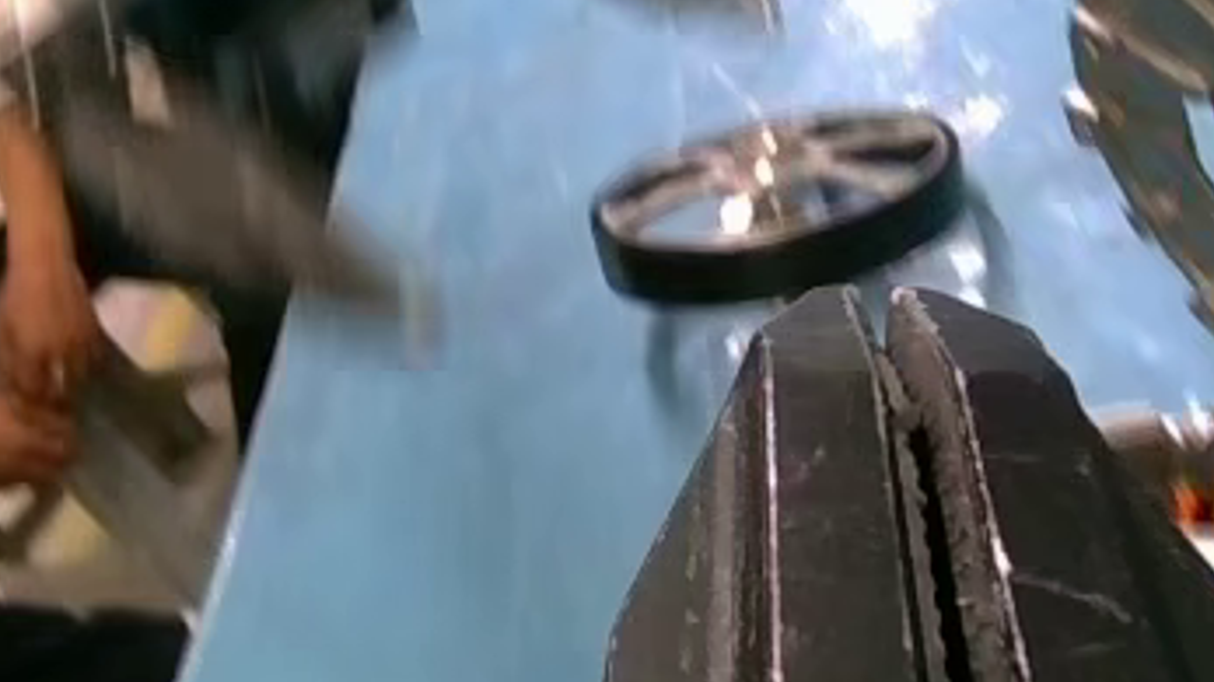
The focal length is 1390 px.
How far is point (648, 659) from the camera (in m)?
0.07
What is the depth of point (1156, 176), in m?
0.18
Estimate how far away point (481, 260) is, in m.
0.37
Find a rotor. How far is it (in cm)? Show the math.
Position in the image: (771, 201)
Endpoints: (596, 254), (959, 163)
Size in the image = sqrt((959 - 596)^2 + (254 - 163)^2) = 374 px
True size: about 7.9 cm
Distance from the camera = focal length * true size / size in the image = 1390 * 7.9 / 374 = 29.4 cm
